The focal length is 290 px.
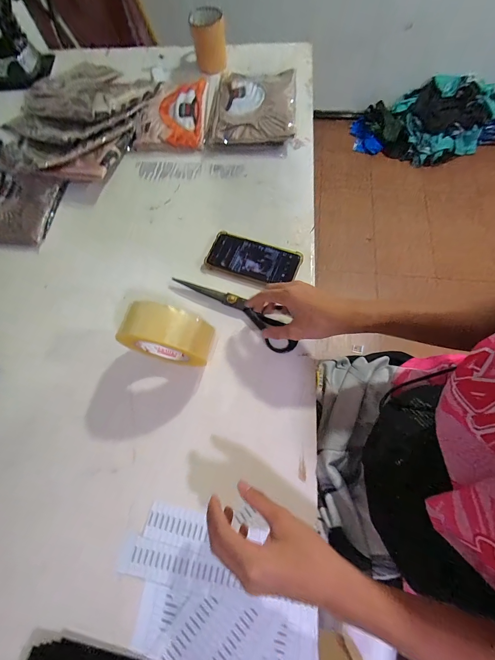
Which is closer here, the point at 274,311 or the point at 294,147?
the point at 274,311

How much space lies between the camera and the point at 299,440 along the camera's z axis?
422 mm

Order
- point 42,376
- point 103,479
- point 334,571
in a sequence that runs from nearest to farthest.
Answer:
point 334,571, point 103,479, point 42,376

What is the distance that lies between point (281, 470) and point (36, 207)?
66.9cm

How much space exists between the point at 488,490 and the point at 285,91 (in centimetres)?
75.3

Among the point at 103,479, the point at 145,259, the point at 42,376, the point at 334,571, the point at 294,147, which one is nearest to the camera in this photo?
the point at 334,571

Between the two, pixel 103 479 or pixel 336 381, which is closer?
pixel 103 479

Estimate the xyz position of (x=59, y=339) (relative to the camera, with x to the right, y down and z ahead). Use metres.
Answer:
(-0.332, 0.017, 0.519)

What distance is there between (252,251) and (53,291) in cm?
38.6

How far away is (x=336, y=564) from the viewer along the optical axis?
0.889ft

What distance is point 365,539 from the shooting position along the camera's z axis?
1.354ft

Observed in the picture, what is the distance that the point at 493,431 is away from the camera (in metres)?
0.256

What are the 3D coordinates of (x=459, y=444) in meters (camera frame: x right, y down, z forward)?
(0.220, 0.119, 0.305)

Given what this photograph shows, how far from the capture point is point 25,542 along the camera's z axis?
45.1 cm

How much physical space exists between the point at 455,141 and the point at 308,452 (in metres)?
1.940

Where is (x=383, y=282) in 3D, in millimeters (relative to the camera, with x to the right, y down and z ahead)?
(668, -235, 1441)

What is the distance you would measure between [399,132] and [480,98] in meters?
0.373

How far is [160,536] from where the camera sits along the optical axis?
0.388 m

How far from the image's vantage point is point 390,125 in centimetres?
159.6

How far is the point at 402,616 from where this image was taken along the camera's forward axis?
9.95 inches

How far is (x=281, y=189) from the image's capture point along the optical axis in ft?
2.007

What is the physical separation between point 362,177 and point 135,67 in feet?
4.045
